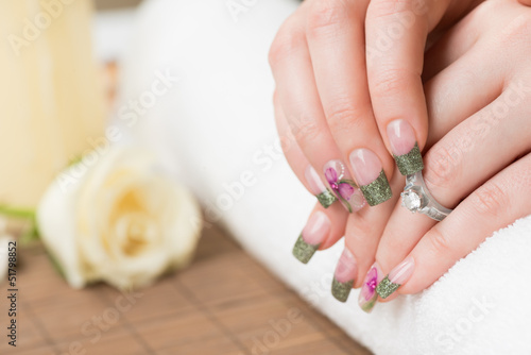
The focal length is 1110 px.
Prompt: The silver ring at x=422, y=199 vs the white rose at x=118, y=221, which is nearer the lens? Use a full sentence.
Response: Out of the silver ring at x=422, y=199 and the white rose at x=118, y=221, closest to the camera is the silver ring.

Prompt: Does the white rose at x=118, y=221 measure wider than 45mm across?
Response: yes

